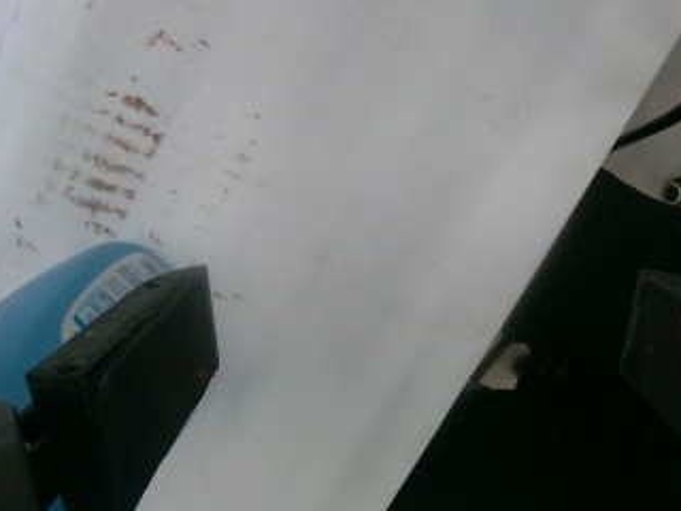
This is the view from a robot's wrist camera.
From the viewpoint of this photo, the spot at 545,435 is 0.432 m away.
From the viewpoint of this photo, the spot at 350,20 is 0.230 m away.
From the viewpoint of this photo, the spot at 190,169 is 0.236 m away.
